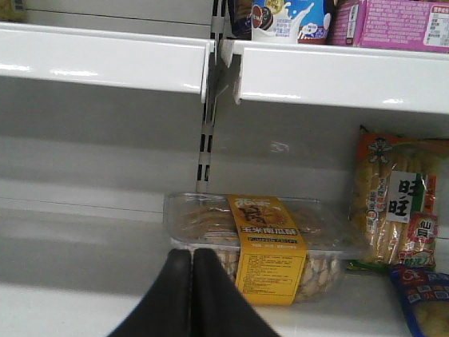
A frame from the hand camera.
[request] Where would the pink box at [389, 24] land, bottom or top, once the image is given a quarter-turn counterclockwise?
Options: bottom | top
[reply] top
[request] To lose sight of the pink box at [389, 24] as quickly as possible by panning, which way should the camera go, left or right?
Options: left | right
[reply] left
